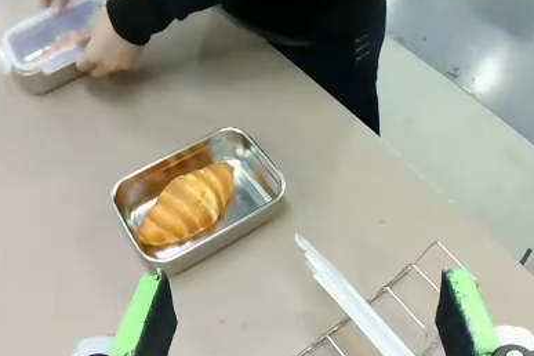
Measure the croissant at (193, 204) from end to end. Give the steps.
True size ≈ 11.8 cm
Endpoints: (141, 224), (233, 190)
Size in pixels = √((233 - 141)² + (224 - 190)²) = 98 px
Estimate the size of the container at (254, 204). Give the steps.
True size ≈ 19.5 cm
Endpoints: (128, 238), (269, 159)
Size in pixels = √((269 - 128)² + (238 - 159)²) = 162 px
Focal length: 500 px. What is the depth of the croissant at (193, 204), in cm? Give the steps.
Depth = focal length × true size / size in pixels = 500 × 11.8 / 98 = 60.2 cm
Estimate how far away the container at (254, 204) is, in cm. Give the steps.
Depth = focal length × true size / size in pixels = 500 × 19.5 / 162 = 60.2 cm
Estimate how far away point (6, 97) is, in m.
0.734
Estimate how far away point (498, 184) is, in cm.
166.7
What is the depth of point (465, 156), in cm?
175.7
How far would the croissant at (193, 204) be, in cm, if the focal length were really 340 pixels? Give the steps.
Depth = focal length × true size / size in pixels = 340 × 11.8 / 98 = 40.9 cm
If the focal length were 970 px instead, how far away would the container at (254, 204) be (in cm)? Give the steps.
Depth = focal length × true size / size in pixels = 970 × 19.5 / 162 = 116.8 cm
